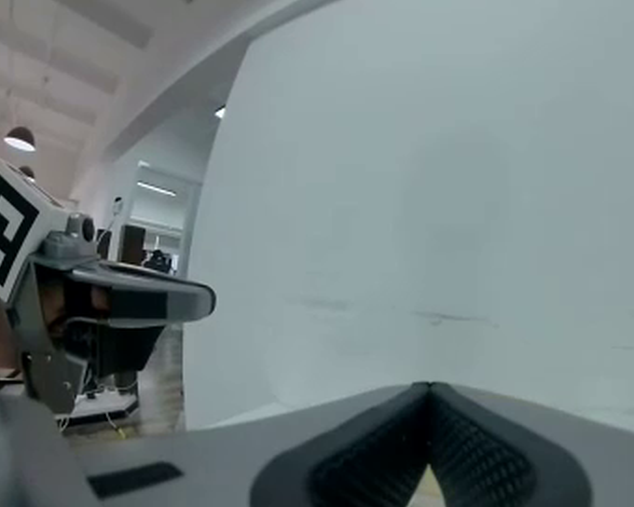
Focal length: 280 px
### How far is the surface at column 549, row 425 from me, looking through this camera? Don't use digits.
five centimetres

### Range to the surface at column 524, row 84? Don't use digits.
forty-three centimetres

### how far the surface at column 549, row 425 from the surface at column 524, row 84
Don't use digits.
sixty-eight centimetres

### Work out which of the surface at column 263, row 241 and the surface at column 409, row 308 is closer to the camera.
the surface at column 409, row 308

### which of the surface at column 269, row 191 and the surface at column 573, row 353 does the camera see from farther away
the surface at column 269, row 191

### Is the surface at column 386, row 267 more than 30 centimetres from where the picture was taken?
yes

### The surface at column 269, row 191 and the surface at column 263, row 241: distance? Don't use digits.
sixteen centimetres

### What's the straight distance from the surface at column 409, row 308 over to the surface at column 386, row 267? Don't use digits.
ten centimetres

